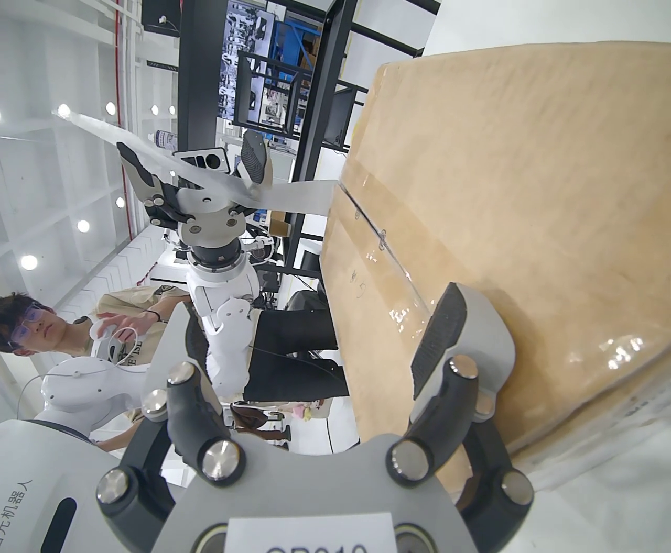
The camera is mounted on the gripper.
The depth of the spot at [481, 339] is 78 millimetres.
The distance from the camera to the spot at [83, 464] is 322 millimetres.
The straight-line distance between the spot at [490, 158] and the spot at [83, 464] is 559 millimetres.
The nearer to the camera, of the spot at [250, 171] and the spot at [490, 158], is the spot at [490, 158].
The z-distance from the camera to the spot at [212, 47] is 629 millimetres.
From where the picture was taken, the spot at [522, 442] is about 79 millimetres away.
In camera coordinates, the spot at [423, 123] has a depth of 148 millimetres.
